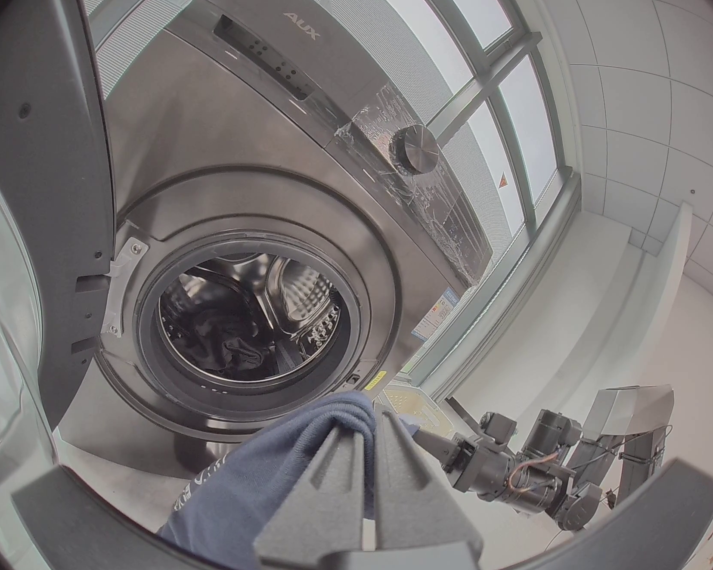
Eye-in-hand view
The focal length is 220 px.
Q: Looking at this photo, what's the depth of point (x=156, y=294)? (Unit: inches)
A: around 7.7 inches
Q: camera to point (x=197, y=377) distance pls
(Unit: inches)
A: around 12.4 inches
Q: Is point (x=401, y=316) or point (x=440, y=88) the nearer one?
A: point (x=401, y=316)
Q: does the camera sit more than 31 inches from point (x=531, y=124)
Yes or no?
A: yes
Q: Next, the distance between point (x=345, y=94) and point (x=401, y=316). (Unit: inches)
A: around 12.5 inches
